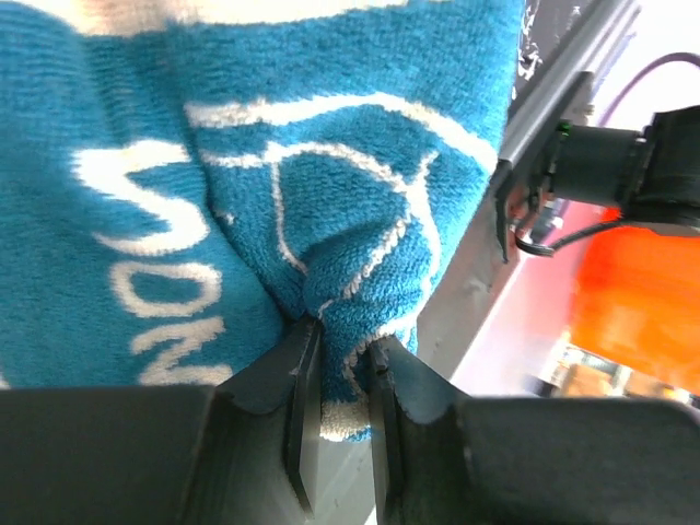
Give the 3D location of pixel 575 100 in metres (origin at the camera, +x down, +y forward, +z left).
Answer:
(-0.150, 0.381, -0.203)

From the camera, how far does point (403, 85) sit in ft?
0.311

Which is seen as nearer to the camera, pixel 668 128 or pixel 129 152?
pixel 129 152

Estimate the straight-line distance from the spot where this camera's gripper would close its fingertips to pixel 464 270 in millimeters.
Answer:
176

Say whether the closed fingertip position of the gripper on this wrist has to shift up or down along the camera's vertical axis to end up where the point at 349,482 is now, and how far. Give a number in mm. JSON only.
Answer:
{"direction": "down", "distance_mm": 113}

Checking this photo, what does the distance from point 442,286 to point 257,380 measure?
21.4 cm

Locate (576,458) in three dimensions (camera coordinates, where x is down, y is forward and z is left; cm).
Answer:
(1.4, 3.1, -1.6)

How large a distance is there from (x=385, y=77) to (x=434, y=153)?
0.067 feet

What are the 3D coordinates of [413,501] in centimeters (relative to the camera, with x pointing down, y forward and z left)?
(3.5, 6.4, -0.9)

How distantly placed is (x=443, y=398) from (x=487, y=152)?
0.199 feet

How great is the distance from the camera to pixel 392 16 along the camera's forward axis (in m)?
0.089

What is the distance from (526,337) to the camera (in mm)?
516

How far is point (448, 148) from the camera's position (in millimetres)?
99

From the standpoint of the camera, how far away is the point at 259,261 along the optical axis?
113 mm

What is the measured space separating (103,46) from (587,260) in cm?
73.6

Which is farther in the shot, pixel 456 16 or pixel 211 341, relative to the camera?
pixel 211 341

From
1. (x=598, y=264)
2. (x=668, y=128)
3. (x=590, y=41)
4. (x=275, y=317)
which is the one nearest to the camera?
(x=275, y=317)

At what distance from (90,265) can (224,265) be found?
3.0 centimetres

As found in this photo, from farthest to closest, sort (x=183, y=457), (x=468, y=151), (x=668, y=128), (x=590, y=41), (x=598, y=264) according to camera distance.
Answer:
(x=598, y=264)
(x=590, y=41)
(x=668, y=128)
(x=468, y=151)
(x=183, y=457)

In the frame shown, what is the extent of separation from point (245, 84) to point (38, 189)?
45 mm

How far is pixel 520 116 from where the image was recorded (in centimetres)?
32.0

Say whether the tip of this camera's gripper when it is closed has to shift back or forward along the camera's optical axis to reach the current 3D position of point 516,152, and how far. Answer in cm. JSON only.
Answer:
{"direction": "forward", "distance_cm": 17.7}

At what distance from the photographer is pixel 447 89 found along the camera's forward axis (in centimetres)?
9.6

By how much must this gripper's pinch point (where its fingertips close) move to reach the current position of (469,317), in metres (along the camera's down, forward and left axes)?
(0.021, 0.189, -0.096)

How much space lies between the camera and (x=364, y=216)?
0.104m

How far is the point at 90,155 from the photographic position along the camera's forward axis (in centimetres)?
8.3

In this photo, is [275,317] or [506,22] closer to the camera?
[506,22]
